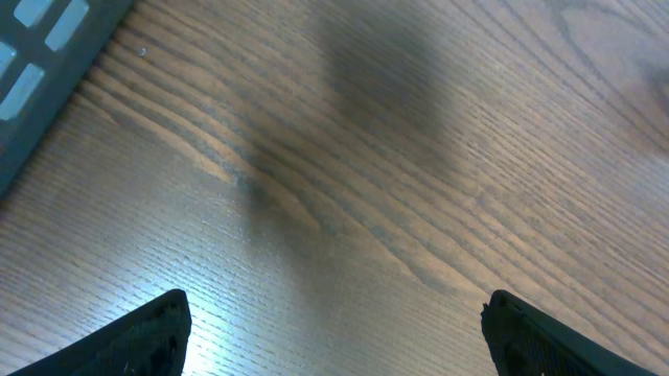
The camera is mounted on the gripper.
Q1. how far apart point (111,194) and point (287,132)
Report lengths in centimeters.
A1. 10.8 cm

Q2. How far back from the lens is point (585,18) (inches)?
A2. 11.2 in

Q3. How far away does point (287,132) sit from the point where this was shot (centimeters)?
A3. 21.8 cm

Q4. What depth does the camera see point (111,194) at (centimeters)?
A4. 19.2 cm

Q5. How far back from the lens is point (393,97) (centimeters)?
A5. 23.7 cm

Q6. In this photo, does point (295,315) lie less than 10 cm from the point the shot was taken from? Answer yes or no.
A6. no

